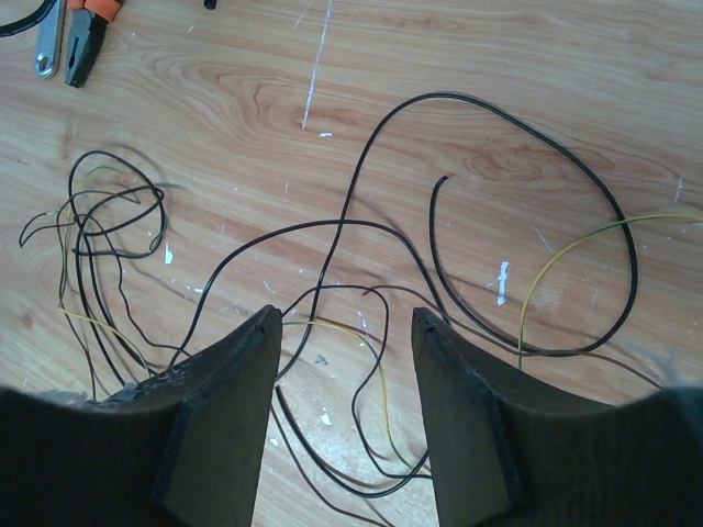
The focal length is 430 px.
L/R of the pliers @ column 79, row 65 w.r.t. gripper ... Left.
